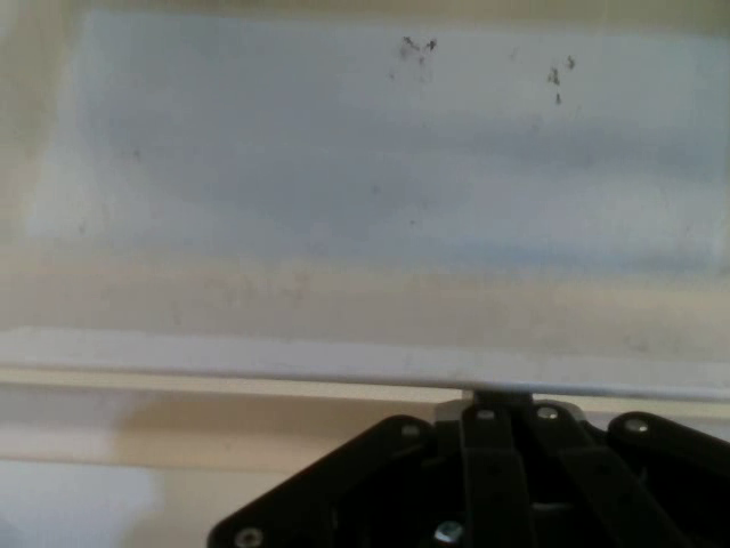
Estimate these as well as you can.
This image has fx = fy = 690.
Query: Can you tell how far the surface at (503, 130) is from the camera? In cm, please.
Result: 30.7
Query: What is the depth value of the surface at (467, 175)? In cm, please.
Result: 30.2
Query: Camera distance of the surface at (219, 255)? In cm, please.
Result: 29.6
